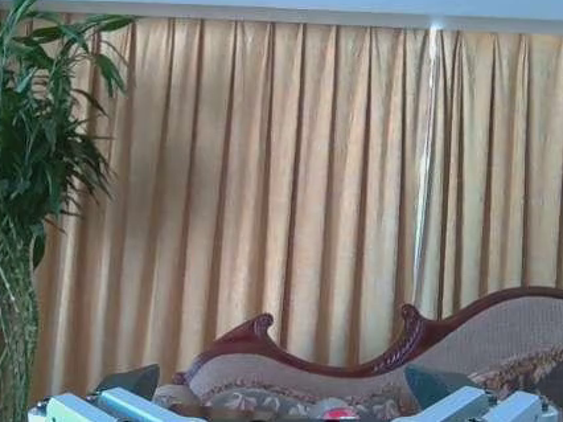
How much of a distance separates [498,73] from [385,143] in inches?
27.14

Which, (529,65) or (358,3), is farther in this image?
(529,65)

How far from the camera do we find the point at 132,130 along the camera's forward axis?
2.67m

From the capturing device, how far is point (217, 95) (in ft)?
8.86

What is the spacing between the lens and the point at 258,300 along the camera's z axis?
257.6 cm

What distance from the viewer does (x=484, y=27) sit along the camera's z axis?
2.71 m

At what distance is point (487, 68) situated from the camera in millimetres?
2736

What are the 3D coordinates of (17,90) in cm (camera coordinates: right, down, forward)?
(-94.4, -43.0, 185.1)

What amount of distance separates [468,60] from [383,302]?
1301 mm

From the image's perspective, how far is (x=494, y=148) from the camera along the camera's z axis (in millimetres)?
2686

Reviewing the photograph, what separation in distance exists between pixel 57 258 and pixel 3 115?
94.3 cm

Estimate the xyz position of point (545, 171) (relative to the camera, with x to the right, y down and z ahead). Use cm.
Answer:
(131.0, -19.3, 266.6)

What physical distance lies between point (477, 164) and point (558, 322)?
95.5 cm

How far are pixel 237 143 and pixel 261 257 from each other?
590 mm

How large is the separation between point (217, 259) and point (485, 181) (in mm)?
1398

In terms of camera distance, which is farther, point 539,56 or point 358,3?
point 539,56

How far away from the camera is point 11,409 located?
1.93 metres

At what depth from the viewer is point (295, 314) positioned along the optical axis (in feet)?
8.34

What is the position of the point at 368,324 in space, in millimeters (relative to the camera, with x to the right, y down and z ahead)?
(420, 556, 2522)

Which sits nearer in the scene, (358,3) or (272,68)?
(358,3)

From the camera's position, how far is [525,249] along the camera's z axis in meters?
2.62
